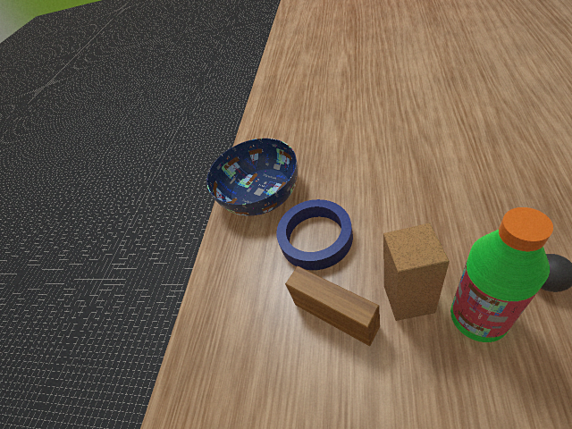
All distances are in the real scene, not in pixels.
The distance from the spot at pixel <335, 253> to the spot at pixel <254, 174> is 22.9 cm.
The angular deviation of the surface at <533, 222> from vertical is 90°.
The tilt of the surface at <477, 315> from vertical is 0°.
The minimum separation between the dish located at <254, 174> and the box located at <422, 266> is 18.1 cm.
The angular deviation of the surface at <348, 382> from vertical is 90°.
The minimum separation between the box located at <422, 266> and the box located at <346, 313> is 1.8 cm.
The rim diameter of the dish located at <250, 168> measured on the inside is 14.1 cm.
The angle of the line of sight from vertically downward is 41°.
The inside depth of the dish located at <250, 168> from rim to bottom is 5.0 cm.
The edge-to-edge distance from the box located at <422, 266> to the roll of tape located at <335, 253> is 6.4 cm.
